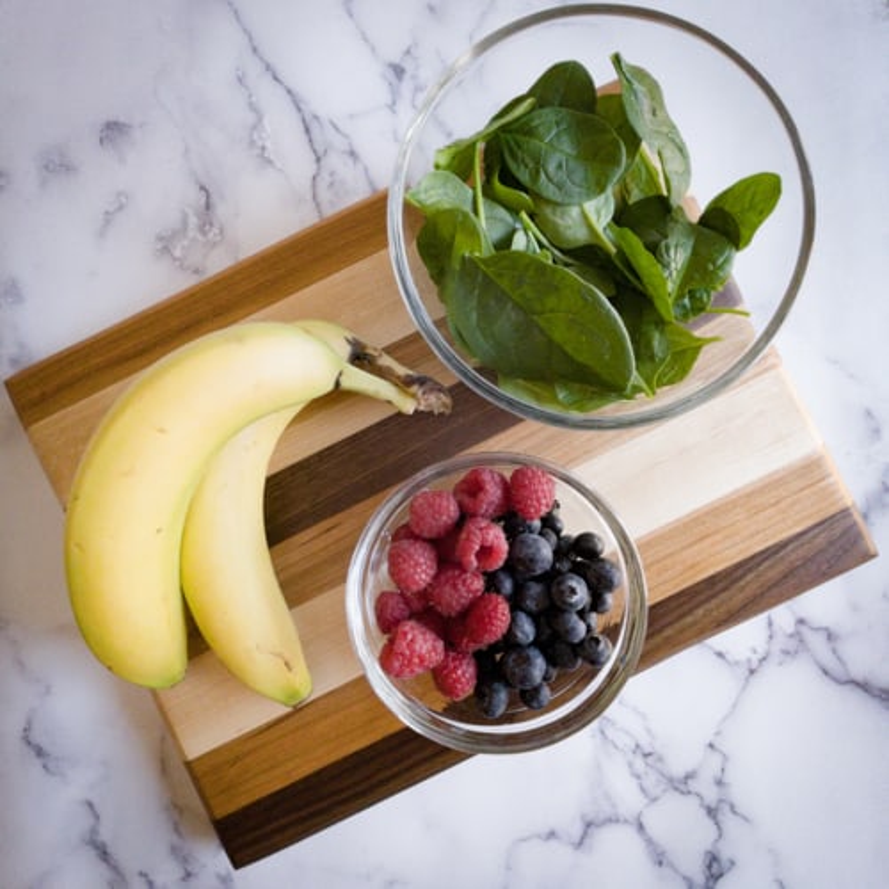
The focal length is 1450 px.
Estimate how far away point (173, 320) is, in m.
0.649
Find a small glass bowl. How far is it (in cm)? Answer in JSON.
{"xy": [568, 687], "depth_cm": 62.1}
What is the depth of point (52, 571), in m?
0.702
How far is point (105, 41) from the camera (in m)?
0.712
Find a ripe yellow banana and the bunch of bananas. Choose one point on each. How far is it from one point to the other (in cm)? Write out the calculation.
Ripe yellow banana: pixel (242, 541), depth ≈ 62.1 cm
Bunch of bananas: pixel (207, 498), depth ≈ 62.1 cm
Offset in the image plane ≈ 2.4 cm
Depth offset = 62.1 - 62.1 = 0.0 cm
Distance = √(offset in the image plane² + depth offset²) = √(2.4² + 0.0²) = 2.4 cm
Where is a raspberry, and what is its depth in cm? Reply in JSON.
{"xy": [411, 649], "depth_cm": 58.2}
